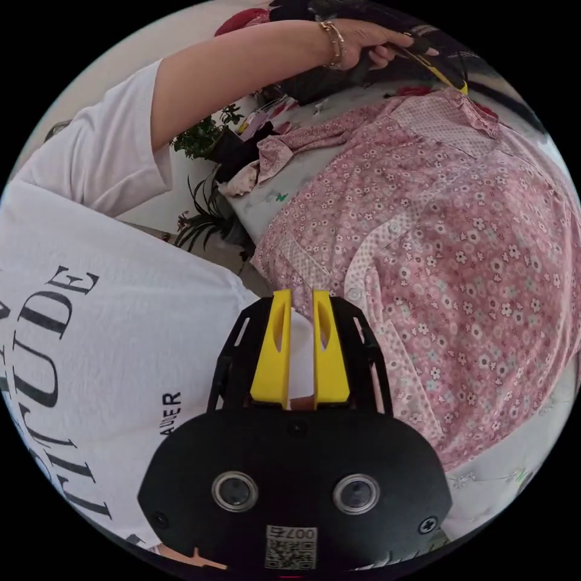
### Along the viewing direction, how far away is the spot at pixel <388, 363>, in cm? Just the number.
15.5

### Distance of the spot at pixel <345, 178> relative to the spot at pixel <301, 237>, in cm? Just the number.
13.4

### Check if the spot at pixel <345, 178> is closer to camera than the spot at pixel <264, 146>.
yes

